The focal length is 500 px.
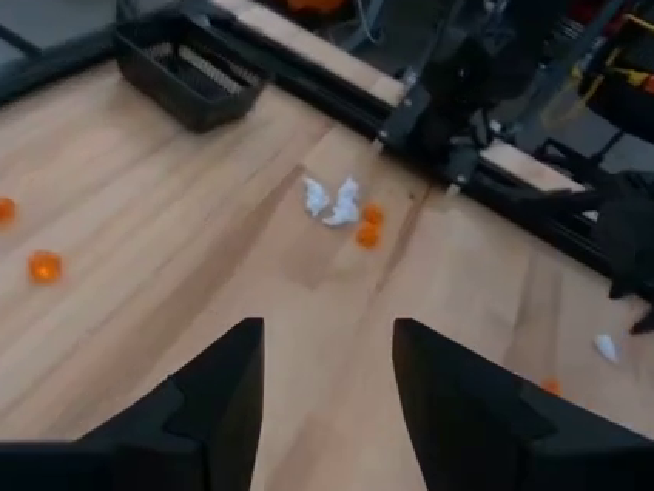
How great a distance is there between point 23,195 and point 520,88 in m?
0.50

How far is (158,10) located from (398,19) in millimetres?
3068

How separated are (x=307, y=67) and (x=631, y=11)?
2.20 metres

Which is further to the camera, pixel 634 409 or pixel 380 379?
pixel 634 409

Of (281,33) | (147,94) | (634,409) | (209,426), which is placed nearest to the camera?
(209,426)

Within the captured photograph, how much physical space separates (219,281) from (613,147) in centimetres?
281.9

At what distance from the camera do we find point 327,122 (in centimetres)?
63.3

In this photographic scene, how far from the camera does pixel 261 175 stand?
0.52 metres

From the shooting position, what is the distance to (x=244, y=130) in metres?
0.56

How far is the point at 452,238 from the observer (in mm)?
567

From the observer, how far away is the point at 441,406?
0.271ft

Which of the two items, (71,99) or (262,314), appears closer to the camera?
(262,314)

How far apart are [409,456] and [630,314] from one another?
370mm

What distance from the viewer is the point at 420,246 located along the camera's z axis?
539mm

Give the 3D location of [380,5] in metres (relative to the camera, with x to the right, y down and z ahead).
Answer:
(0.303, -1.397, 2.963)

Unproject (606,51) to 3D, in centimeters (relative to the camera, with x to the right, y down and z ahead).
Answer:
(124.8, -86.6, 233.5)

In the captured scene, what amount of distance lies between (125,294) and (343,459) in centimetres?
20.2

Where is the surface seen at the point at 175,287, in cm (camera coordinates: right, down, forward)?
(-12.2, 3.4, 39.2)

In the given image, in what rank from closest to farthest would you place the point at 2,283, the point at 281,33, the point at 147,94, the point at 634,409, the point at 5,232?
the point at 2,283 → the point at 5,232 → the point at 634,409 → the point at 147,94 → the point at 281,33

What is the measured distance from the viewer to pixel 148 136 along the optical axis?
1.641 feet

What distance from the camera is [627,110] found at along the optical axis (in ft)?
7.65

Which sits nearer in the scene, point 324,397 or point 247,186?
point 324,397

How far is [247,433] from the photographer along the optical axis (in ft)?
0.28
